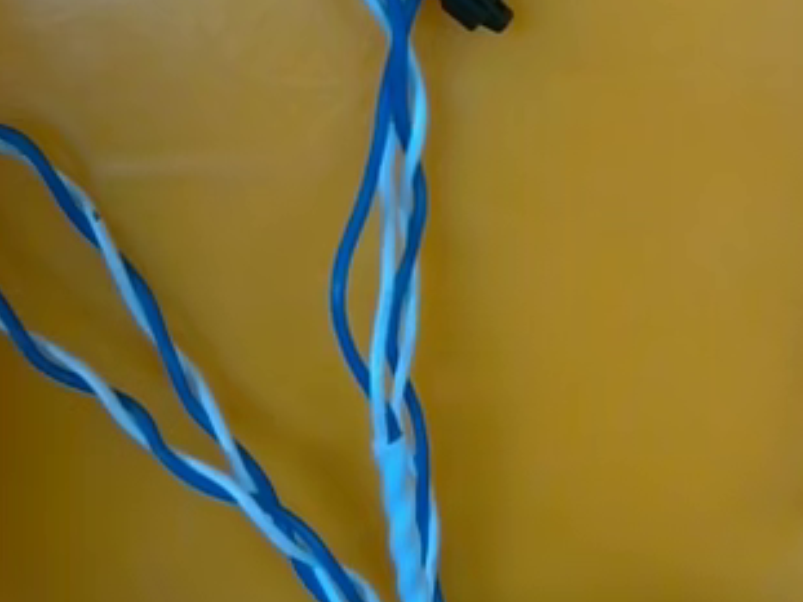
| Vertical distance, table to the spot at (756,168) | 0.0cm |
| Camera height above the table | 8.5cm |
